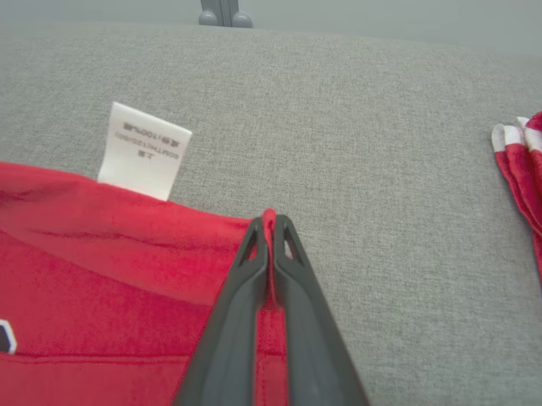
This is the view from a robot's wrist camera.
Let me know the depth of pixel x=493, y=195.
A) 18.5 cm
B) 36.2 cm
A)
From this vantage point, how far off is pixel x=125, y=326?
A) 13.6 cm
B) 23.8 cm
A)
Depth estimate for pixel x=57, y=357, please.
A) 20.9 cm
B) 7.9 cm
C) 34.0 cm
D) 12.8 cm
D)
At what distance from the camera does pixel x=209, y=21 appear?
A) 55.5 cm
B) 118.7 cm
A)
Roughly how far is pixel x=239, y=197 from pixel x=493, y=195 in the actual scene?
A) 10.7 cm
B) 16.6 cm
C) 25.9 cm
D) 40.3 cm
B)
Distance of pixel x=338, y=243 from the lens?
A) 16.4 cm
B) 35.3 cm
A)
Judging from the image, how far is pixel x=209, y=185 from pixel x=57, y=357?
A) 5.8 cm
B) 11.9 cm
B)
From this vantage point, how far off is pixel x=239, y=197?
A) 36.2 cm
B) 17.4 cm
B)
